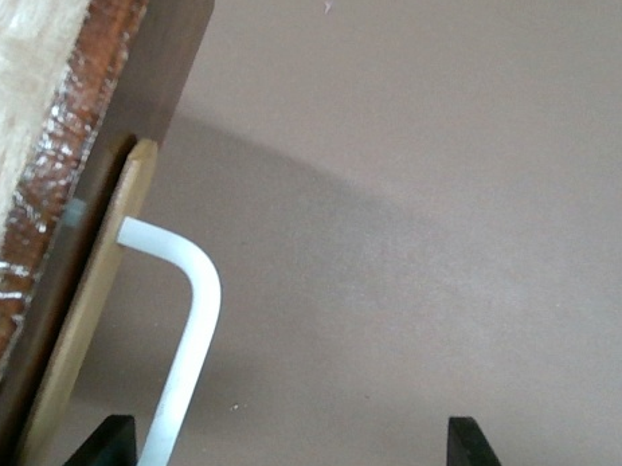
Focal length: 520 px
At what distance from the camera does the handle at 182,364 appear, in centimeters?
roughly 13.6 cm
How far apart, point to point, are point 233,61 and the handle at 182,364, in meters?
roughly 0.206 m
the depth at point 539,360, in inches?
roughly 12.5 in
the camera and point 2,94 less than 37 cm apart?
yes
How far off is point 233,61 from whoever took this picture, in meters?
roughly 0.295 m
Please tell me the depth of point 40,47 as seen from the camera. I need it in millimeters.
roughly 163 mm
